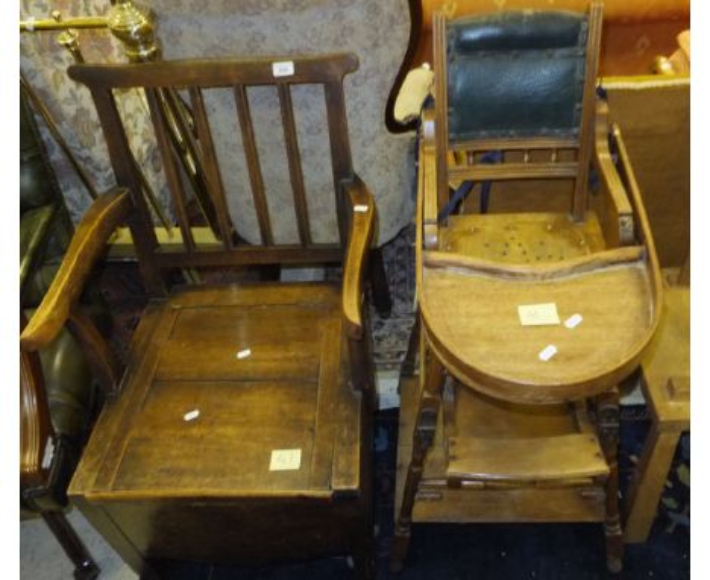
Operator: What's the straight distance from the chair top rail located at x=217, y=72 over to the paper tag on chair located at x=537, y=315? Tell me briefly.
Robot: roughly 76 centimeters
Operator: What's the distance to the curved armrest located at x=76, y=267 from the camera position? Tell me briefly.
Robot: Looks like 195 centimeters.
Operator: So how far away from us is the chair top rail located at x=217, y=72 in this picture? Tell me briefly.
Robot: Around 198 centimeters.
